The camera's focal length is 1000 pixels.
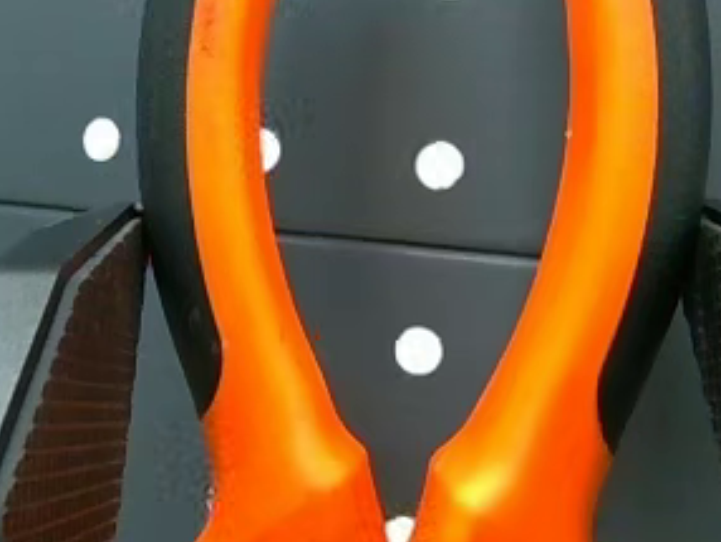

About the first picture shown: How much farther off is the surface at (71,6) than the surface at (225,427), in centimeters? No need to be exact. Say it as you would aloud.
Five centimetres
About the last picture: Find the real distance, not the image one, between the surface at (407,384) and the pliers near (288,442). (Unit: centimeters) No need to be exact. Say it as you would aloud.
Four centimetres
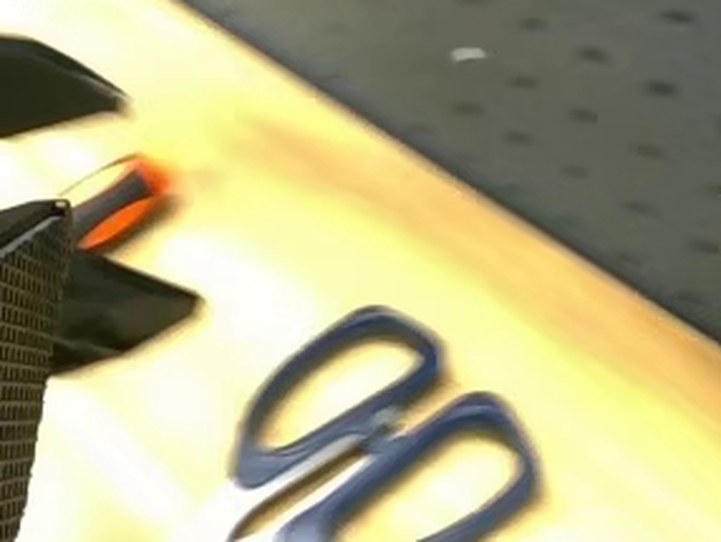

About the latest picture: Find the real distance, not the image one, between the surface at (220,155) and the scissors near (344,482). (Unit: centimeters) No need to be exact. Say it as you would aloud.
Sixteen centimetres
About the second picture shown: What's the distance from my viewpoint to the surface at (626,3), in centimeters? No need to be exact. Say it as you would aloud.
Twenty-eight centimetres
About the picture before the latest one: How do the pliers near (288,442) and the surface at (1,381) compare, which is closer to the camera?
The surface at (1,381)
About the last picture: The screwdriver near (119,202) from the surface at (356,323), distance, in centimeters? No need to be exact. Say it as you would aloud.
Ten centimetres
